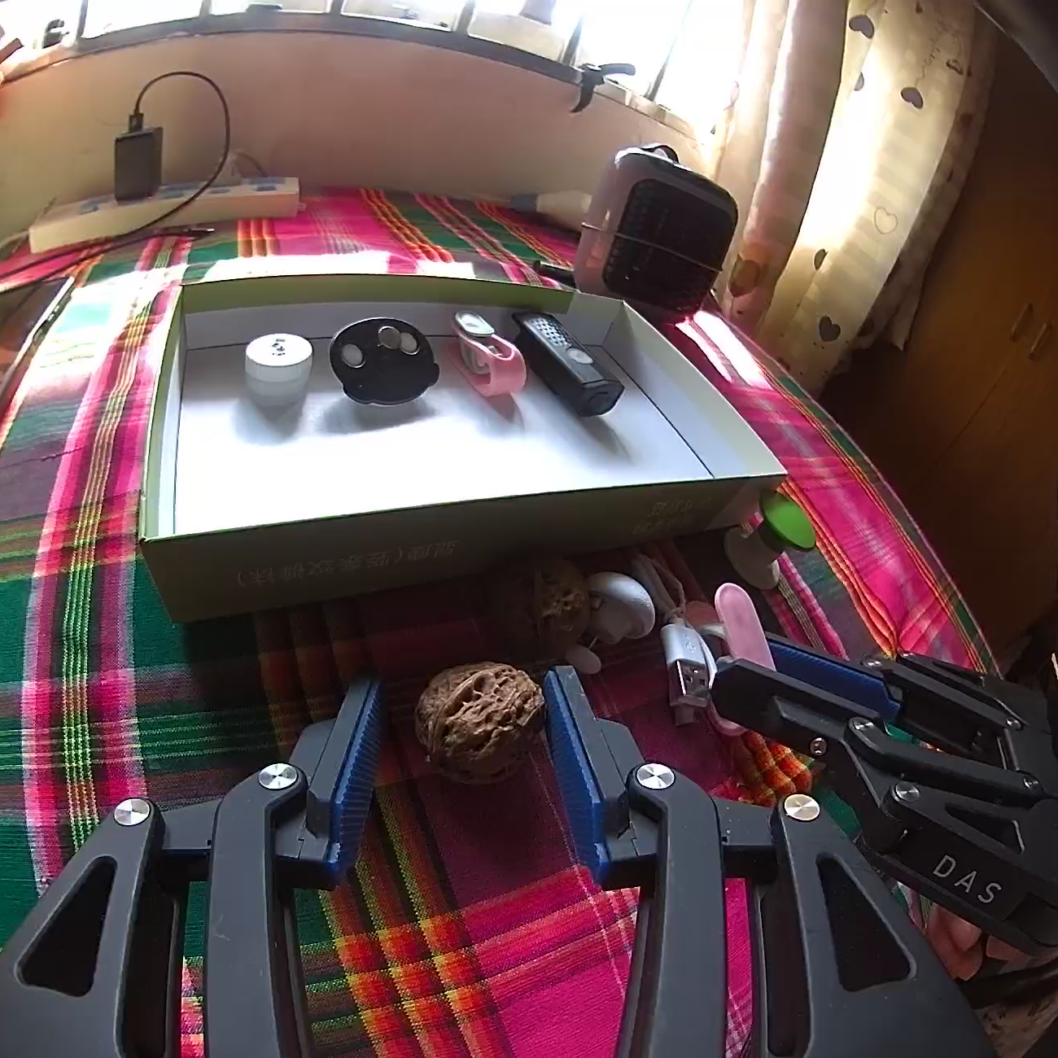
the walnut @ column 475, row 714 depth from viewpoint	10.9 cm
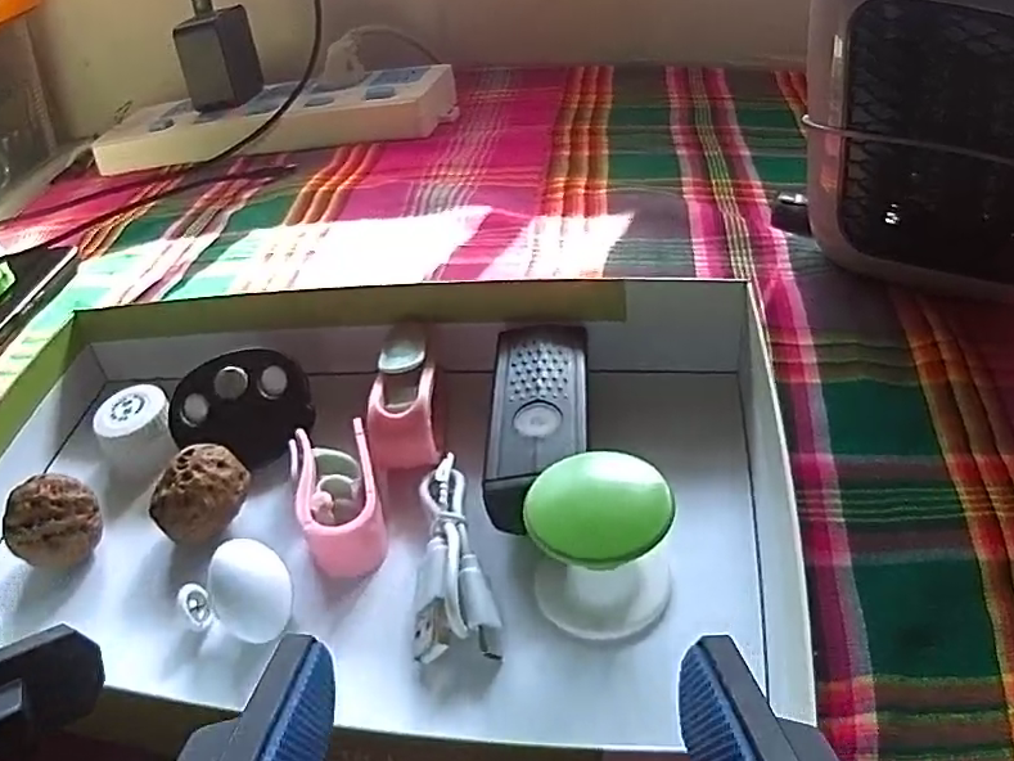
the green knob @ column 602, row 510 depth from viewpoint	17.0 cm
